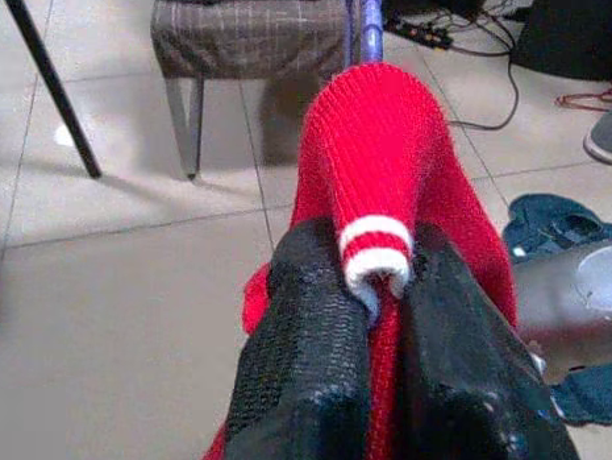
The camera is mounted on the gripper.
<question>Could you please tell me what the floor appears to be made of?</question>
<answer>Glossy tiles</answer>
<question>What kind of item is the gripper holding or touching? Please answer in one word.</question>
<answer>Clothing</answer>
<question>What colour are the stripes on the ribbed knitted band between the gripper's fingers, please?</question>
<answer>White and red</answer>
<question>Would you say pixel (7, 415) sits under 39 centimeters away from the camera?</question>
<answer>No.</answer>
